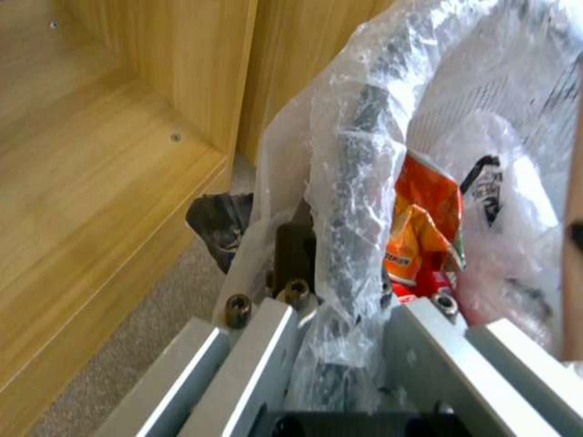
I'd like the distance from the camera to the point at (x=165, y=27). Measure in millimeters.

It's 418mm away.

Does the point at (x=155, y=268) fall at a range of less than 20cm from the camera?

No.

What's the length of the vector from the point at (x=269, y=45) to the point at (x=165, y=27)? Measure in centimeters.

It comes to 14.8cm.

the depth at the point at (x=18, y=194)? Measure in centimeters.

Approximately 33.0cm.

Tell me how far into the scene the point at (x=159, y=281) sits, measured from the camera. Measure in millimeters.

I'd estimate 419mm.

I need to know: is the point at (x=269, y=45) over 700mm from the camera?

No.

